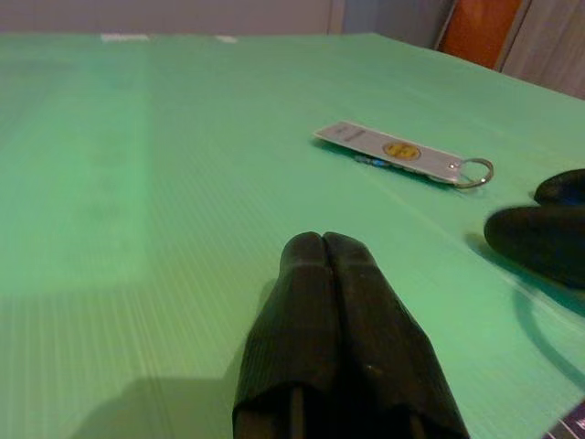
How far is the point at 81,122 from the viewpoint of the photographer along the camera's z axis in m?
0.22

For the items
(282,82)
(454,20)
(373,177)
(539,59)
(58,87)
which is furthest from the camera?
(454,20)

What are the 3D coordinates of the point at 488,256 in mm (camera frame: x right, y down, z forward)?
(83, 15, 160)

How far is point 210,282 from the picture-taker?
132 mm

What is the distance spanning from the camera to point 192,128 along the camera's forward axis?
230 millimetres

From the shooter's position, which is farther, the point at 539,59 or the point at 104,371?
the point at 539,59

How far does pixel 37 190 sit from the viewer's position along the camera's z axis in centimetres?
16.5

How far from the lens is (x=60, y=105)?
238 millimetres

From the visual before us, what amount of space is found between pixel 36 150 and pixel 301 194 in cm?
14.0

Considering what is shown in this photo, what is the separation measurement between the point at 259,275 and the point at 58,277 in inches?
2.70

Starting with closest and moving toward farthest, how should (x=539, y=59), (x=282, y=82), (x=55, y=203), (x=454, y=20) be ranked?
(x=55, y=203) < (x=282, y=82) < (x=539, y=59) < (x=454, y=20)

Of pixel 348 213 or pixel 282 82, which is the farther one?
pixel 282 82

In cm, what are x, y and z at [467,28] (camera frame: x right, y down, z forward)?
(41.7, -47.4, 90.2)

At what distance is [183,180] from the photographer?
0.604ft

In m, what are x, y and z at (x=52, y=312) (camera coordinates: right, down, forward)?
(-0.076, 0.028, 0.115)

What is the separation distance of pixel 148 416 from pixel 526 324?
0.12 meters

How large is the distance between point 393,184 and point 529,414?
4.82 inches

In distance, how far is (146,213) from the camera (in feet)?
0.53

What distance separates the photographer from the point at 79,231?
0.482ft

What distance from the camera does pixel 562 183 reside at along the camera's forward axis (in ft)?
0.64

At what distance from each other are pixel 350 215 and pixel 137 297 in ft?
0.32

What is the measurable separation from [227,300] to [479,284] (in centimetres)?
9.7

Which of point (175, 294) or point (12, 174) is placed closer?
point (175, 294)
